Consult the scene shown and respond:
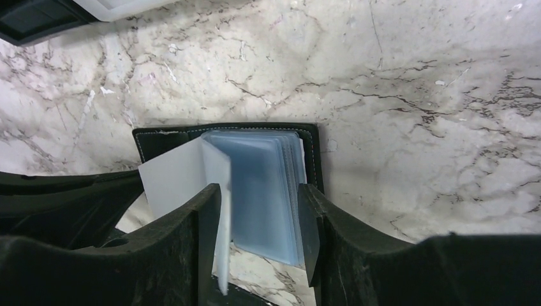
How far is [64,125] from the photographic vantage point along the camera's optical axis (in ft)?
1.01

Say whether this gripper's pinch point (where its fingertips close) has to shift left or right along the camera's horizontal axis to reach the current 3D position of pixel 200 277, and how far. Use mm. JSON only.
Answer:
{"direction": "left", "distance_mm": 21}

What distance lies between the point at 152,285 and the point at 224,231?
4.22 inches

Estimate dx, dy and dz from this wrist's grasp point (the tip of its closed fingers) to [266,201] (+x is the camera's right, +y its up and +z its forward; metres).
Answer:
(0.003, -0.011, 0.024)

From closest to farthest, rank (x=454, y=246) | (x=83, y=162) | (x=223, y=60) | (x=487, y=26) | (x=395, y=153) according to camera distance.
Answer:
1. (x=454, y=246)
2. (x=487, y=26)
3. (x=395, y=153)
4. (x=223, y=60)
5. (x=83, y=162)

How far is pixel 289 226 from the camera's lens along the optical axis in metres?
0.17

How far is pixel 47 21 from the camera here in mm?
191

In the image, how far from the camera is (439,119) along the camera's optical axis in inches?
5.31

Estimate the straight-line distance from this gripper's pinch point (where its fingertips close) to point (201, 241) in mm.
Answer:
50

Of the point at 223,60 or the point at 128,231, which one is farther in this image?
the point at 128,231

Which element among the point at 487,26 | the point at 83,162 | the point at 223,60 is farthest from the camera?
the point at 83,162

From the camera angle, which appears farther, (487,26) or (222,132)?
(222,132)

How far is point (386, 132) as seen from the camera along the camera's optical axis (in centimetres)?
14.9

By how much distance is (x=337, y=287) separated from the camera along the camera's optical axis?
2.89 inches

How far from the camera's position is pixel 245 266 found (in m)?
0.25

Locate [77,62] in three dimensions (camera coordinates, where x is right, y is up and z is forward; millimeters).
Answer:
(-180, 86, 252)

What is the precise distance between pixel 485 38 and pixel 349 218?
98mm

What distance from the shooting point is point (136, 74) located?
22.2cm

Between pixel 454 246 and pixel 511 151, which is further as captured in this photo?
pixel 511 151

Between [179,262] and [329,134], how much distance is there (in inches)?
4.43

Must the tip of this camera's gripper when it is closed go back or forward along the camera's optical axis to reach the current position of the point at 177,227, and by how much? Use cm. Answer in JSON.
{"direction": "back", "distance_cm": 6.3}

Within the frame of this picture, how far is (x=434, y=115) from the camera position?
5.33 inches

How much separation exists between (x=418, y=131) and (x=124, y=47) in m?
0.22

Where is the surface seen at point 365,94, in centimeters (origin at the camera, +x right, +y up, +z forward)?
(4.9, 3.2, 14.6)

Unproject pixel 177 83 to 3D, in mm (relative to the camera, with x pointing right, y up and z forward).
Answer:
(-71, 53, 205)

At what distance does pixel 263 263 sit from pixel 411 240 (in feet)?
0.41

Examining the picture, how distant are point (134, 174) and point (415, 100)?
227mm
